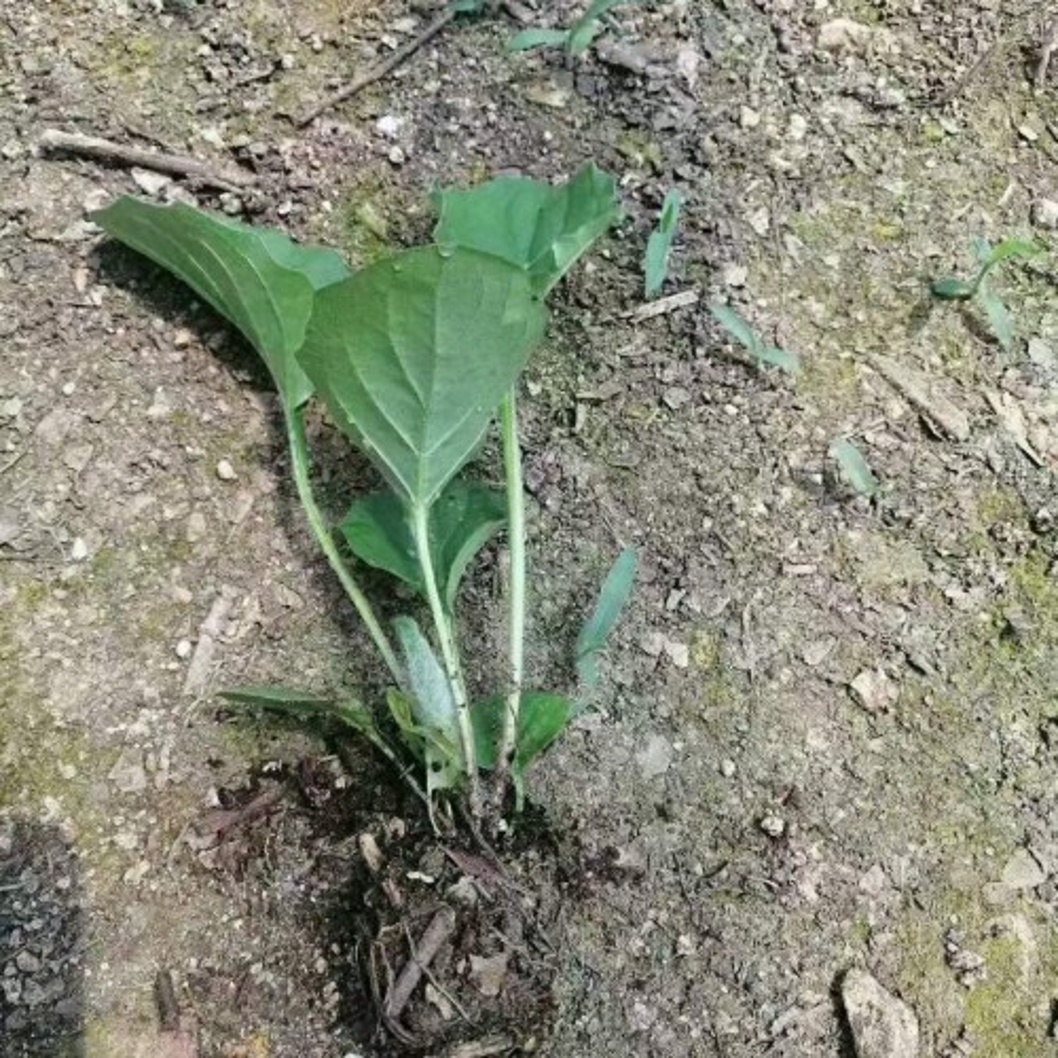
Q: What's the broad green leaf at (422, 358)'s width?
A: Probably around 0.071 metres.
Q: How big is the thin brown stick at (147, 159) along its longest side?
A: Around 0.081 metres long.
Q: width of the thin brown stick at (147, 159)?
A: Something like 0.006 metres.
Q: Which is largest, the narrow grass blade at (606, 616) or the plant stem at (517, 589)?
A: It's the plant stem.
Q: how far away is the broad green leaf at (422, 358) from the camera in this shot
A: Roughly 0.619 metres.
